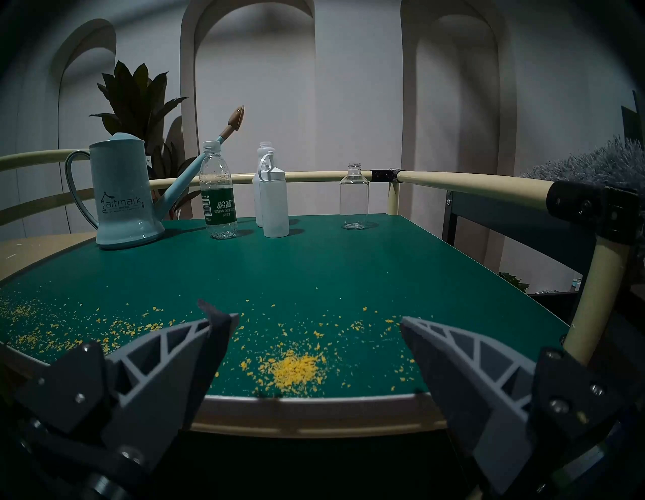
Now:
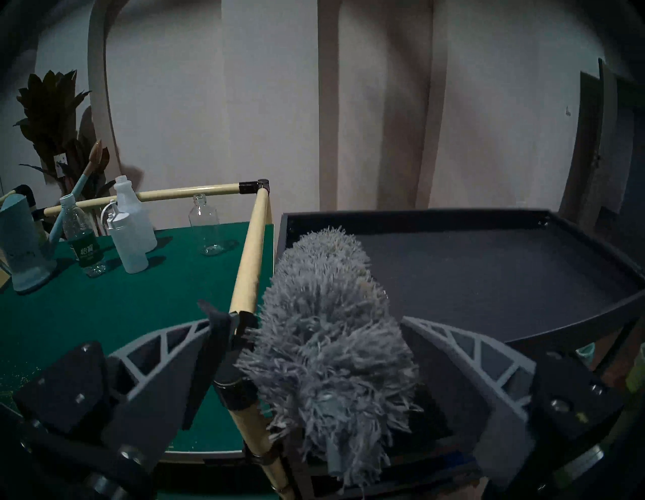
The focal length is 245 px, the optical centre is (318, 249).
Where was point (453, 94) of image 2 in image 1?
[524, 126]
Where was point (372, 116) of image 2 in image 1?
[447, 145]
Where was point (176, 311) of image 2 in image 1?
[360, 261]
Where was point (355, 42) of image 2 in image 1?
[432, 77]
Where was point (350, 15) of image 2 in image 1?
[427, 52]
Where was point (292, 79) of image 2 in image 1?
[378, 106]
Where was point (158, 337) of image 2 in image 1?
on the gripper
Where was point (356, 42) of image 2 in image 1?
[433, 77]
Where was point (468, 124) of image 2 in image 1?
[539, 155]
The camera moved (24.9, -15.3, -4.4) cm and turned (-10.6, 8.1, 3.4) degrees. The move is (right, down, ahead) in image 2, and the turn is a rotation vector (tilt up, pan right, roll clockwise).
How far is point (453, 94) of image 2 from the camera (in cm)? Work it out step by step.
Match in image 1: (524, 126)
Lens distortion: too large to triangulate
Depth by eye ≈ 138.3 cm
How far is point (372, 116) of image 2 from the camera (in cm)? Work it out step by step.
Match in image 1: (447, 145)
Lens distortion: too large to triangulate
Depth by eye ≈ 156.9 cm
